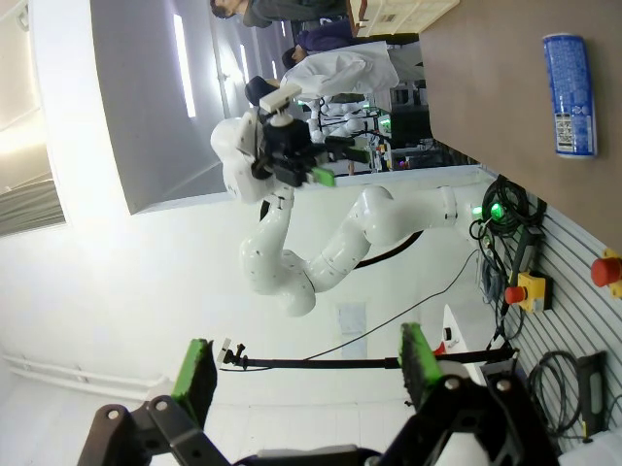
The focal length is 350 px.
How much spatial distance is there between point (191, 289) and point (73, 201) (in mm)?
1021

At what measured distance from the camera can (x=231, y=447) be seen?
7.633 feet

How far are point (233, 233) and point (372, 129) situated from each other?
156.0 centimetres

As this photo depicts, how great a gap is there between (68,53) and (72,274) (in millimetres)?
1551

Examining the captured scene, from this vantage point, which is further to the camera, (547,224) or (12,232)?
(12,232)

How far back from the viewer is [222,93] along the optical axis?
11.500 ft

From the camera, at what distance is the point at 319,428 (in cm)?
248.0

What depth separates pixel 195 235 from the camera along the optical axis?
2.01m

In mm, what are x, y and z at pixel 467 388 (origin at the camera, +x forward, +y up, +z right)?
(95, -47, 49)

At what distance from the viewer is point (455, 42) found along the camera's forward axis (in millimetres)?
651

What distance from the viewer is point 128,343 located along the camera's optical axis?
2.35 metres

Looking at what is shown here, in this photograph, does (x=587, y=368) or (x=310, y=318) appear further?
(x=310, y=318)

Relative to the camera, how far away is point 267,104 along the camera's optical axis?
54.9 cm

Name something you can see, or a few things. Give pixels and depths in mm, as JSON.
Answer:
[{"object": "blue can", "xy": [569, 94], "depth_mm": 266}]

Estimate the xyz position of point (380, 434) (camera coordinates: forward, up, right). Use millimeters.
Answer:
(2369, -1502, 532)

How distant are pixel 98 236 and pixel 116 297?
468 mm

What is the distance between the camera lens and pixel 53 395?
8.246ft

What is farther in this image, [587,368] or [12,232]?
[12,232]
